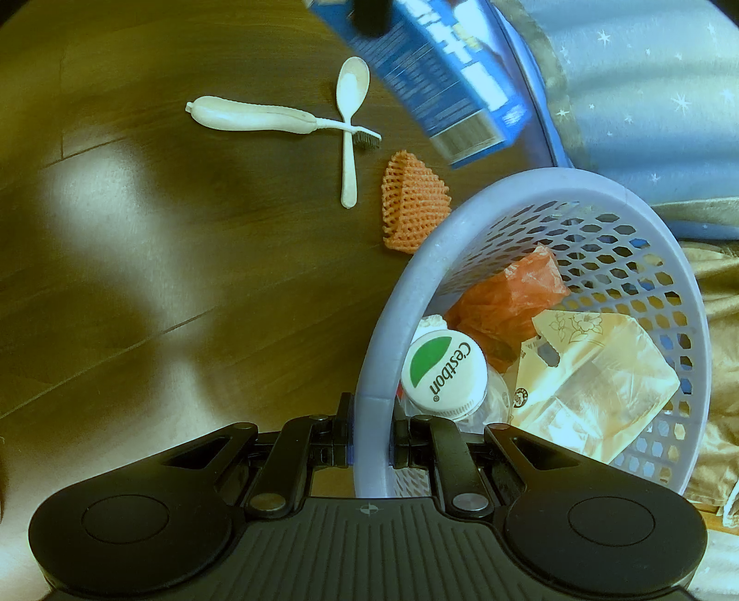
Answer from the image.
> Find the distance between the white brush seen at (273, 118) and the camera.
215 mm
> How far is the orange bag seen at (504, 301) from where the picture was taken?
180 mm
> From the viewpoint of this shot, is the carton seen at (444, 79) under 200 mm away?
yes
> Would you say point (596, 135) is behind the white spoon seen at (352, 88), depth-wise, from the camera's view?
yes
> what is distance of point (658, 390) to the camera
121 mm
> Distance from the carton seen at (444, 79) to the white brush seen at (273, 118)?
146 mm
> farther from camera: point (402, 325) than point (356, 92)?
no
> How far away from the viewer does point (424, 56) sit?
116 mm
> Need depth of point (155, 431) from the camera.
187 mm
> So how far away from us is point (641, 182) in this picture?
494 mm
